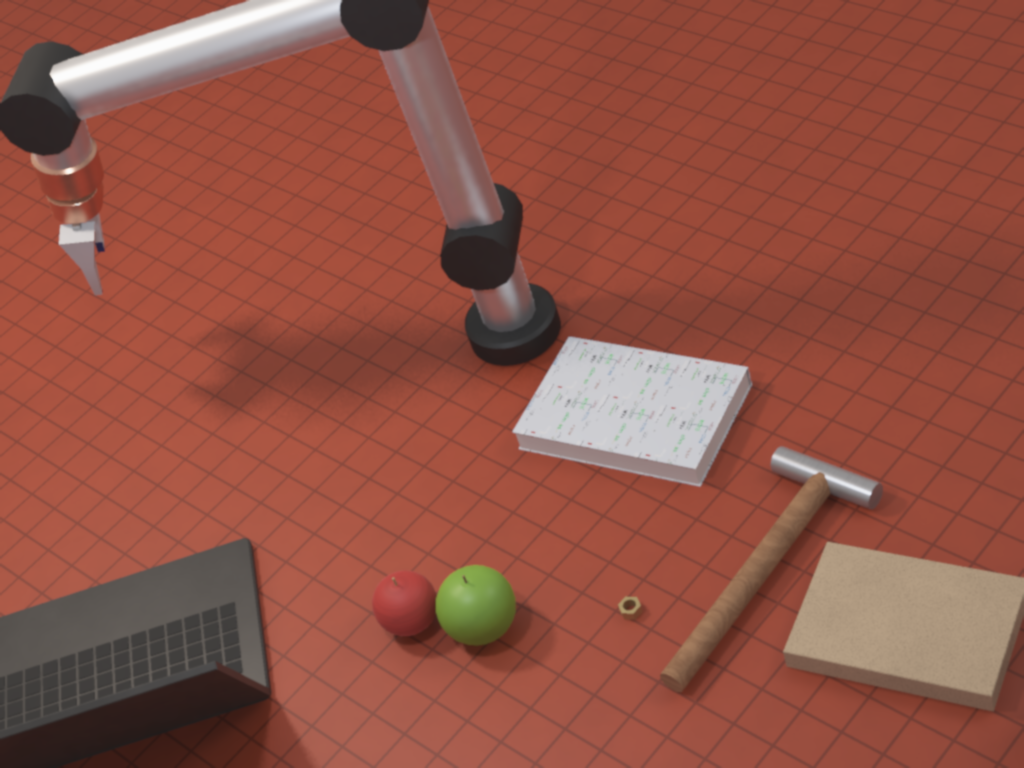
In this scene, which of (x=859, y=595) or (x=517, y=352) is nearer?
(x=859, y=595)

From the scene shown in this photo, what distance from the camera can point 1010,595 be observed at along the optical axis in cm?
165.5

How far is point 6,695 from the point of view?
188.4cm

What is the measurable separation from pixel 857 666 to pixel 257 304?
913 millimetres

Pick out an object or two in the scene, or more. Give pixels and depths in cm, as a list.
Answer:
- box [908,625]: 166.0 cm
- book [634,410]: 192.1 cm

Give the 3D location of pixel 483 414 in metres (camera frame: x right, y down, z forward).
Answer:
(-0.031, 0.033, 2.010)

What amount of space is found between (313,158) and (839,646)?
1064 mm

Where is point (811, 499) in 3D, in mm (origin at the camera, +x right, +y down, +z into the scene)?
(286, 110, 1788)

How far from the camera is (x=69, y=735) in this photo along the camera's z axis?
1.700 meters

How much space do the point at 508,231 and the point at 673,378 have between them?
0.754ft

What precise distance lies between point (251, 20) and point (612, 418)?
0.537 metres

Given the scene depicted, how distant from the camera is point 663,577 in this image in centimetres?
179.6

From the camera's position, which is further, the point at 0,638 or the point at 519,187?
the point at 519,187

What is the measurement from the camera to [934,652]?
1.634m

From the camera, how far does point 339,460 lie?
2016 mm

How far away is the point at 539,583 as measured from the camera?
1.829 metres

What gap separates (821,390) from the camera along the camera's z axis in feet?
6.277

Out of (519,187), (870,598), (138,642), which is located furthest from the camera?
(519,187)
